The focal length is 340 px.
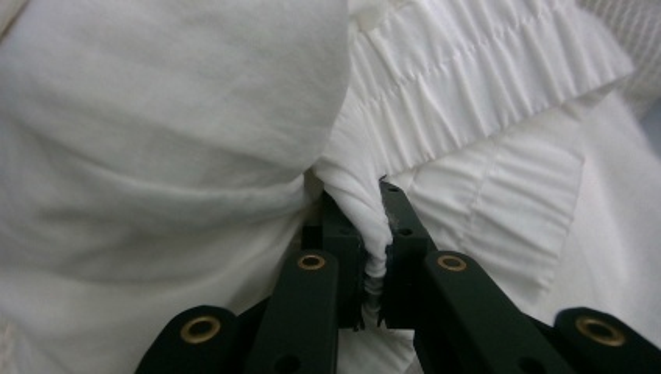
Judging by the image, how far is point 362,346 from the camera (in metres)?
0.095

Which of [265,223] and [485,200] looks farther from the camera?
[485,200]

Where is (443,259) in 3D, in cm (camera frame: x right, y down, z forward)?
(2.5, 1.6, 7.6)

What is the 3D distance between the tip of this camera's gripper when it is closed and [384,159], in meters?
0.033

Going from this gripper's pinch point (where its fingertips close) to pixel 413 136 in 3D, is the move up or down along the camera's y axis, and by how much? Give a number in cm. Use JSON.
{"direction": "up", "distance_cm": 2.9}

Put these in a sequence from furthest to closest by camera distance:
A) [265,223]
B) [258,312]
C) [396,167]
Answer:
[396,167], [265,223], [258,312]

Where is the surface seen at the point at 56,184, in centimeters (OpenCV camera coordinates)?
(-6.1, -0.1, 7.5)

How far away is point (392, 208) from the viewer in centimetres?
9.6

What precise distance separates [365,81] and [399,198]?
0.062 meters

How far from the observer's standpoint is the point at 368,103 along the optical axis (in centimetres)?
14.4

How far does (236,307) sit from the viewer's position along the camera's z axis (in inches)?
3.53

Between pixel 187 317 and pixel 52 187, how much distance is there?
0.045 metres

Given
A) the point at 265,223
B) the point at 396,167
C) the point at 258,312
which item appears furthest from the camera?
the point at 396,167

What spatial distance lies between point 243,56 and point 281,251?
5.2 centimetres

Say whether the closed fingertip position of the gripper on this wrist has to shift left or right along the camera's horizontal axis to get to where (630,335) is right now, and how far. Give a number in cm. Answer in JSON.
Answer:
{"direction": "right", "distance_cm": 4.2}

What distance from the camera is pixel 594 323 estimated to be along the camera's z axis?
0.061 m

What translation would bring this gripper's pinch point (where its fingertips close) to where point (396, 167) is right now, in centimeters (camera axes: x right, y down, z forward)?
(1.8, -1.6, 2.5)

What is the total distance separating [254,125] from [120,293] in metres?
0.054

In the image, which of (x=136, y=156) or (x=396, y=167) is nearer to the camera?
(x=136, y=156)

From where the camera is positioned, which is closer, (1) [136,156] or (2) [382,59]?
(1) [136,156]

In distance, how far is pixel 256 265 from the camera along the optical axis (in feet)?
0.305

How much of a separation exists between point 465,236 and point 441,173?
1.13 inches

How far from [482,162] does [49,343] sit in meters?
0.160

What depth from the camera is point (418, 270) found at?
78 mm

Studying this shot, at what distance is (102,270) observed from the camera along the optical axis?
3.25 inches

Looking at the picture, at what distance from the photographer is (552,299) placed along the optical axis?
16.5 cm

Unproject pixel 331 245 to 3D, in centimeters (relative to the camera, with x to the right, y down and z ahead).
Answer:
(0.0, 1.4, 8.0)
